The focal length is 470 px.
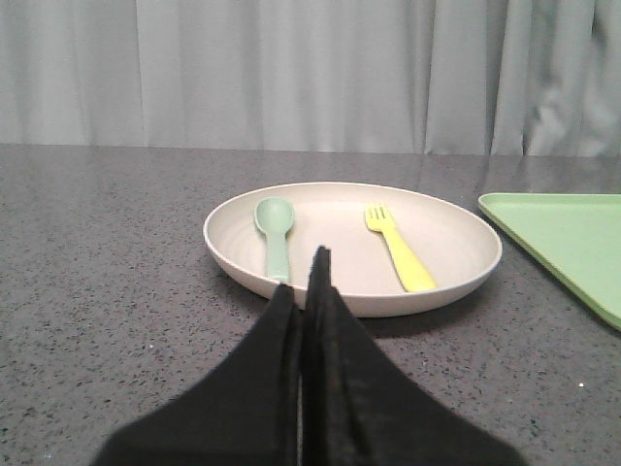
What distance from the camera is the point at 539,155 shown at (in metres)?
0.781

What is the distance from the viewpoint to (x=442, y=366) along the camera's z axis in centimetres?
26.4

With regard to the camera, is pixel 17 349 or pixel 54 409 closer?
pixel 54 409

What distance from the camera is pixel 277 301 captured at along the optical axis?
0.107m

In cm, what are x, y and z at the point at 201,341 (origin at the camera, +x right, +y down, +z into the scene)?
(-6.4, 7.5, 27.7)

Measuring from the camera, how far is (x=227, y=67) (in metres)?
0.712

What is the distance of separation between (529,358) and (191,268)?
0.238 meters

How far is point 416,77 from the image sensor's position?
73.1 cm

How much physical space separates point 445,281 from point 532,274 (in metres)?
0.080

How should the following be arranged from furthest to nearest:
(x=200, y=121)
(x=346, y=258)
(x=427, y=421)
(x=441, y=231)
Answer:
1. (x=200, y=121)
2. (x=441, y=231)
3. (x=346, y=258)
4. (x=427, y=421)

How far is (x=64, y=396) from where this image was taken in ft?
0.765

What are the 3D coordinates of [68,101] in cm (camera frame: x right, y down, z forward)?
(-36.5, -16.5, 72.1)

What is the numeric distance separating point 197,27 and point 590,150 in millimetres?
650

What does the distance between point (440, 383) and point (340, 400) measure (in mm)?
199

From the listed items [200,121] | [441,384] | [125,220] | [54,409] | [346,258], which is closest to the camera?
[54,409]

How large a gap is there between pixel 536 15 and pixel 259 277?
2.178ft

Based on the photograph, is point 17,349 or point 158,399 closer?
point 158,399

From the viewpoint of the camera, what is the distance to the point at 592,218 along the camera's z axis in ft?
1.607

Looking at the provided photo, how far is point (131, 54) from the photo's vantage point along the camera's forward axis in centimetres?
69.9

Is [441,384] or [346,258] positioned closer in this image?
[441,384]

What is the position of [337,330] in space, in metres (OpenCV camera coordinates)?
(0.005, 0.023, 0.091)

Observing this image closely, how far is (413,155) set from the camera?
75.6cm

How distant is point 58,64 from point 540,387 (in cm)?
73.3
